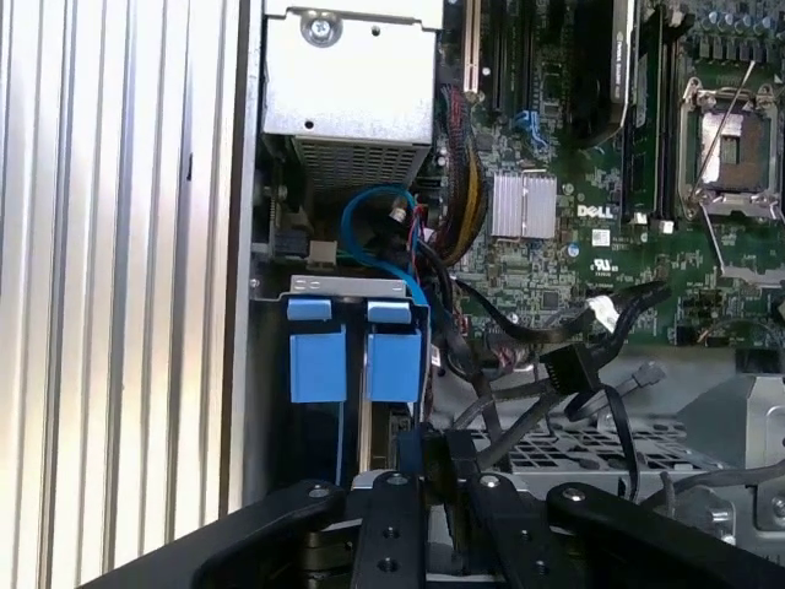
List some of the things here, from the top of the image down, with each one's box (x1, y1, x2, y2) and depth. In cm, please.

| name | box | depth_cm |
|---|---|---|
| green motherboard | [455, 0, 785, 346] | 33.4 |
| metal CPU socket | [678, 79, 781, 211] | 34.4 |
| black cable bundle | [434, 85, 489, 266] | 24.8 |
| silver heat sink | [491, 173, 558, 239] | 32.2 |
| blue cable | [340, 185, 428, 306] | 24.9 |
| black cable bundle | [418, 241, 454, 313] | 24.8 |
| black cable bundle | [455, 279, 594, 344] | 32.8 |
| black cable bundle | [455, 281, 670, 501] | 33.3 |
| black cable bundle | [429, 297, 502, 441] | 22.9 |
| black cable bundle | [640, 460, 785, 509] | 22.5 |

